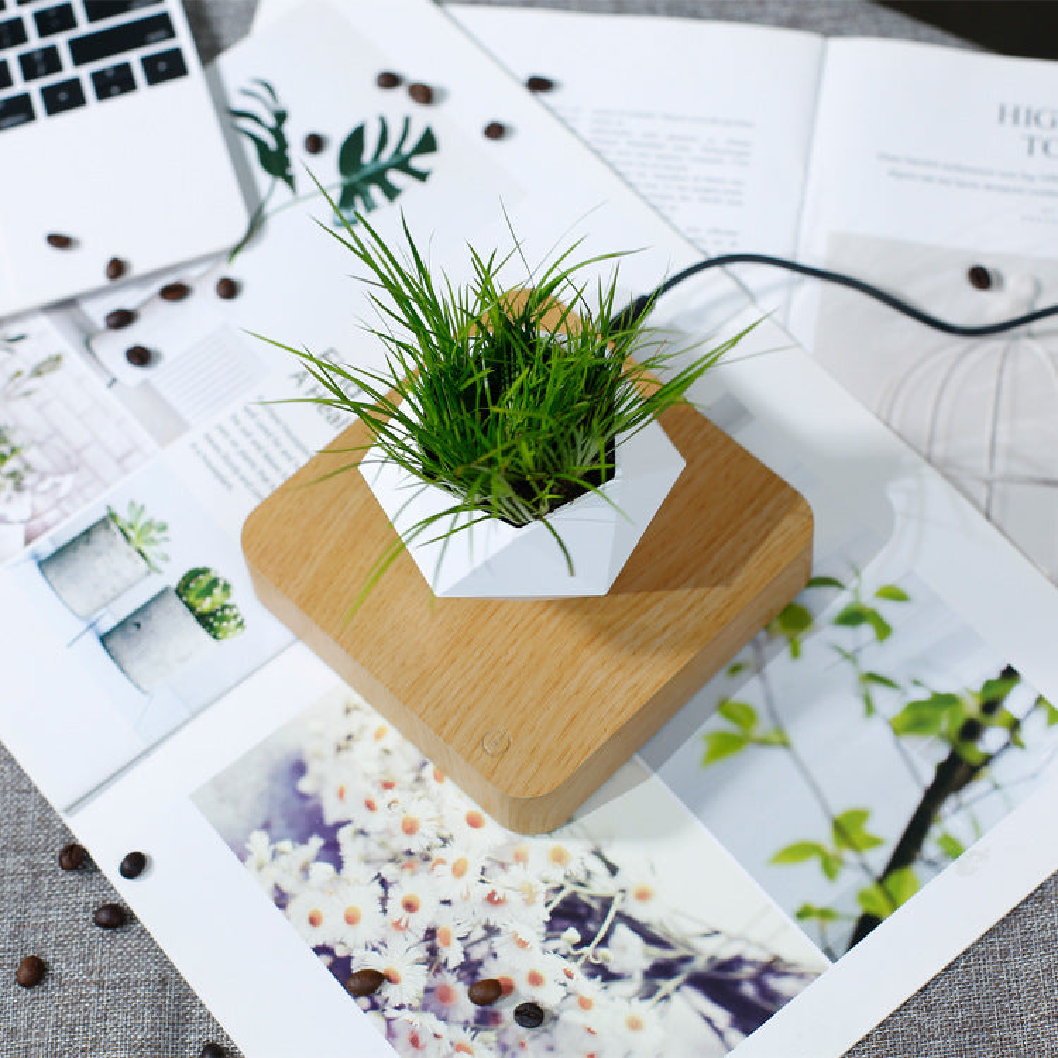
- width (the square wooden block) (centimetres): 13
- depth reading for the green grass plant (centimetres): 46
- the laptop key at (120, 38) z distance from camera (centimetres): 61
